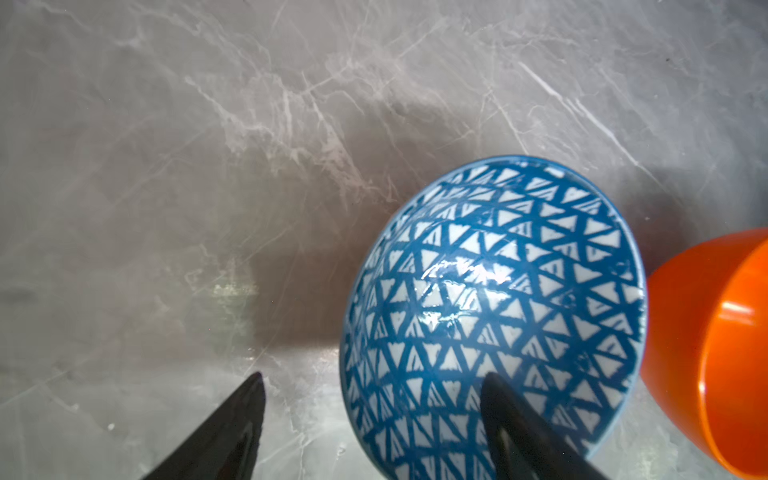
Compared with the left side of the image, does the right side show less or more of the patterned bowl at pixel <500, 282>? More.
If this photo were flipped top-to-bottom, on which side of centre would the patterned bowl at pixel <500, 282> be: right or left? Right.
